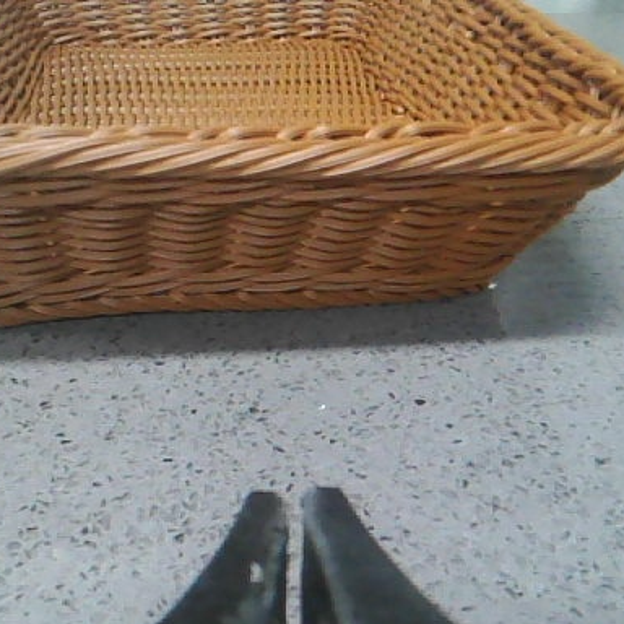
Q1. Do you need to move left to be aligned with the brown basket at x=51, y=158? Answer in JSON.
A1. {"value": true}

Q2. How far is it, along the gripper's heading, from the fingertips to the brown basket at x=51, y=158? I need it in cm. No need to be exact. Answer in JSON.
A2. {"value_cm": 9}

